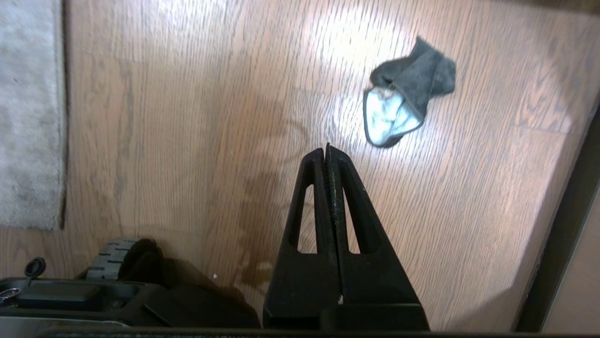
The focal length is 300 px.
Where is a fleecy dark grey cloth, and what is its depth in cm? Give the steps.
Position in the image: (419, 75)
Opposite edges: (402, 95), (435, 49)
Apparent size = √((435 - 402)² + (95 - 49)²) = 57 px
Actual size ≈ 8.3 cm
Distance = focal length × actual size / apparent size = 300 × 8.3 / 57 = 43.7 cm
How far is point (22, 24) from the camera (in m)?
0.51
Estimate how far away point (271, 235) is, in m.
0.56
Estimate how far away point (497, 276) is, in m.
0.56
